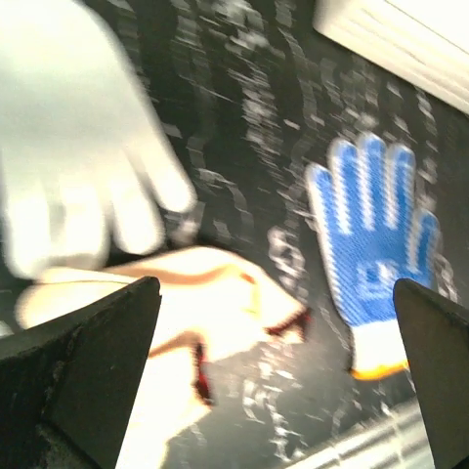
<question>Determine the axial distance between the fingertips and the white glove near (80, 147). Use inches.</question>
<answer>about 5.0 in</answer>
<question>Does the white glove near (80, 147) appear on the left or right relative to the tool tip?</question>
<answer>left</answer>
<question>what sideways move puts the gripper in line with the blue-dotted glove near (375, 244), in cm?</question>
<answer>right 9.2 cm</answer>
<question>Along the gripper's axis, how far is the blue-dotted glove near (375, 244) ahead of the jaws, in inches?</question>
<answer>about 5.8 in</answer>
